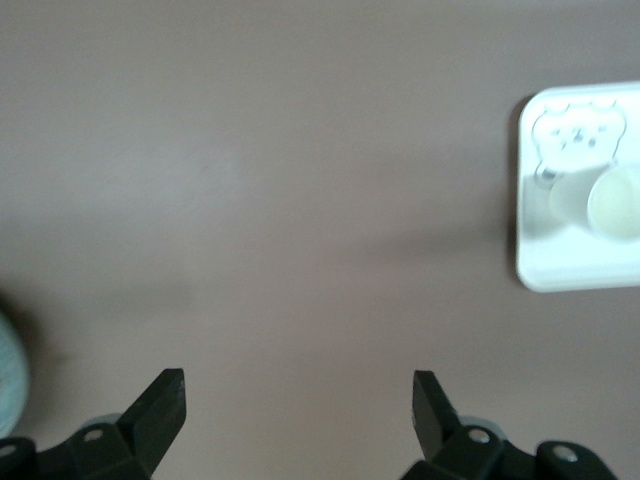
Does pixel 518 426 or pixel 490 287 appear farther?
pixel 518 426

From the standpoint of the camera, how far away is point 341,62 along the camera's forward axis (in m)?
0.413

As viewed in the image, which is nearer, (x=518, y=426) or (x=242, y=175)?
(x=242, y=175)

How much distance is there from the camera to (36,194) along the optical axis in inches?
17.36

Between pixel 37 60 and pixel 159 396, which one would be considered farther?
pixel 37 60

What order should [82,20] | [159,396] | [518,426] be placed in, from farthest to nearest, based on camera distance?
[518,426] > [82,20] > [159,396]

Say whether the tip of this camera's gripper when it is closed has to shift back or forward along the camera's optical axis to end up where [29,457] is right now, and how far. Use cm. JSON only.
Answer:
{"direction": "back", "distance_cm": 6.6}

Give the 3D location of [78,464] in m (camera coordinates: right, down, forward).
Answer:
(-0.059, 0.053, 0.093)

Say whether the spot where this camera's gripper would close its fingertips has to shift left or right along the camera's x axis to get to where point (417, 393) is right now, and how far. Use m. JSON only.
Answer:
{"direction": "right", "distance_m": 0.045}

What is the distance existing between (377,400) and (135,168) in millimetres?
400

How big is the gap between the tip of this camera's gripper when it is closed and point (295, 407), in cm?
35.5

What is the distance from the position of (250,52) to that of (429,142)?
8.52 inches

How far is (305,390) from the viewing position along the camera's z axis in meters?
0.484

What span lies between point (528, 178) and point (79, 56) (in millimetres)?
508

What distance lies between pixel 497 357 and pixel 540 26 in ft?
1.232

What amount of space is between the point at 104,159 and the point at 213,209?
133mm

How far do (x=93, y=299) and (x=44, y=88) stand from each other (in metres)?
0.242

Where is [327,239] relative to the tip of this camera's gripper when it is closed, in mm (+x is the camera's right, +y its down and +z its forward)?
(15, -68, 284)

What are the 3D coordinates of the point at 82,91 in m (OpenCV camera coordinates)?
(-0.263, -0.167, 0.420)

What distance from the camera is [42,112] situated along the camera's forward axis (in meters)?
0.424

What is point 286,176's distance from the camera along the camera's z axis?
0.436m

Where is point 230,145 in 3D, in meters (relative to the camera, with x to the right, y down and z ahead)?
(-0.103, -0.110, 0.430)

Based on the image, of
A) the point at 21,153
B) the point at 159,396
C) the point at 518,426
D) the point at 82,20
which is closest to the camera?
the point at 159,396

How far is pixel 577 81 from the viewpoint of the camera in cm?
41.5

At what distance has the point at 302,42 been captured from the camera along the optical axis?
409 mm

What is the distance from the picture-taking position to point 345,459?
0.501 meters

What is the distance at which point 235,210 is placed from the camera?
443 millimetres
